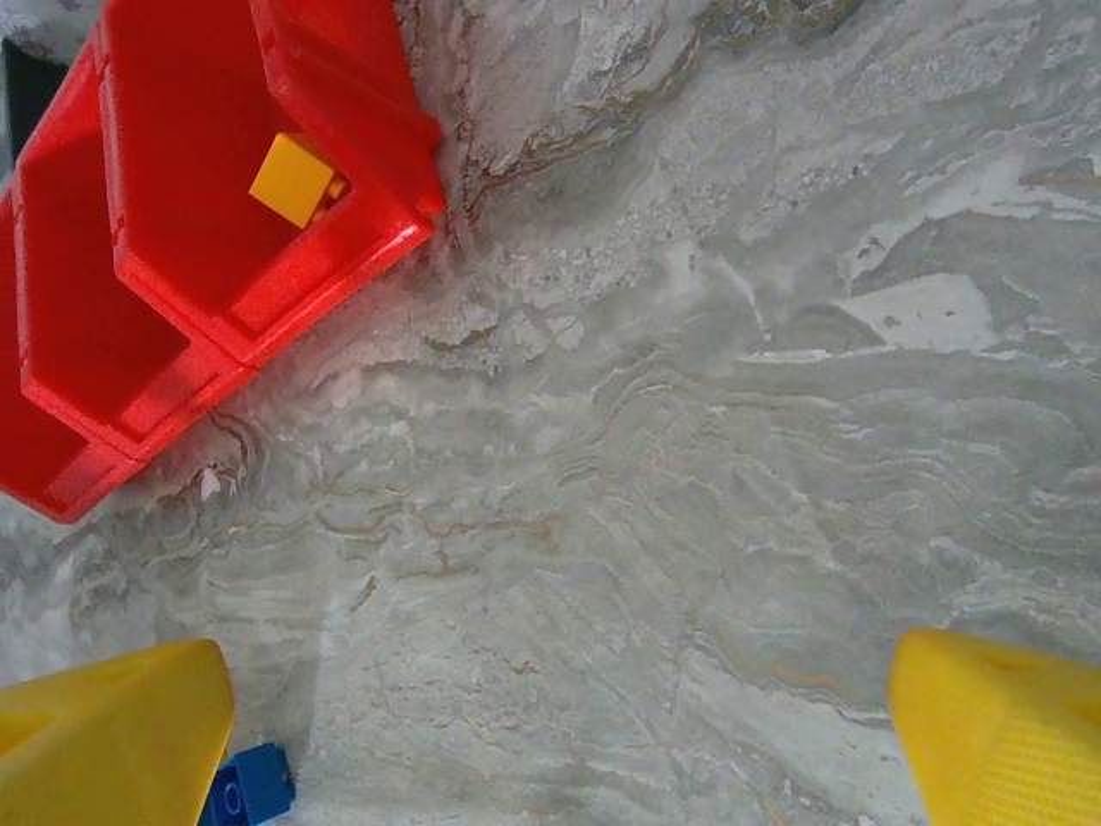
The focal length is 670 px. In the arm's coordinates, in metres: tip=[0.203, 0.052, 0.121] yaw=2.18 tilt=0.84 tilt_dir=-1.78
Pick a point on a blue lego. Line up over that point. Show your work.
Blue lego: at (250, 790)
Where the gripper would land: (808, 582)
Error right in the image ≈ -0.247 m
Error up in the image ≈ -0.104 m
Image right, in the arm's axes = (cos(yaw), sin(yaw)) = (cos(2.18), sin(2.18)) = (-0.572, 0.820)
Image up, in the arm's axes = (-sin(yaw), cos(yaw)) = (-0.820, -0.572)
Move = error right × image right + error up × image up = -0.247 × (-0.572, 0.820) + (-0.104) × (-0.820, -0.572) = (0.227, -0.143) m
New position = tip + move = (0.203, 0.052) + (0.227, -0.143) = (0.430, -0.091) m
Length of the move = √(0.227² + (-0.143)²) = 0.268 m
Lined up before the move (within 0.02 m)? 0.268 ≥ 0.02, so no
